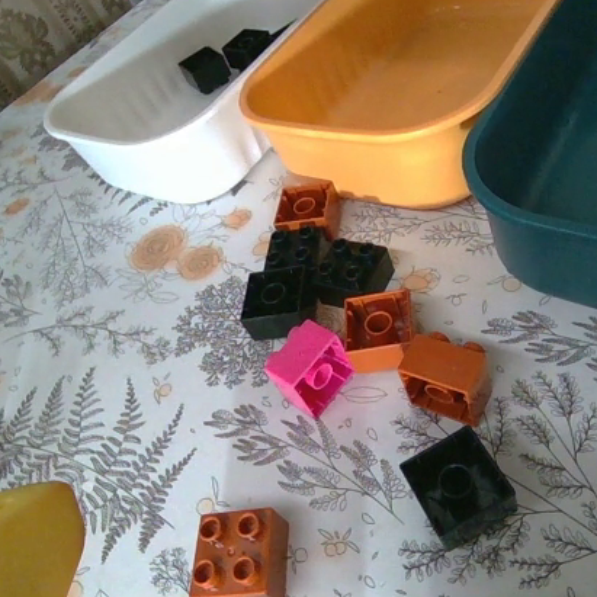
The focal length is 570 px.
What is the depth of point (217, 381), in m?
0.295
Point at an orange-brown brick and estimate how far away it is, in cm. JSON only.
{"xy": [240, 561], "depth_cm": 21.0}
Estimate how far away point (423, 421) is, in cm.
25.1
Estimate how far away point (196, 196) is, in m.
0.386
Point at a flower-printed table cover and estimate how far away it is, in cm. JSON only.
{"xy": [63, 313], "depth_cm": 36.3}
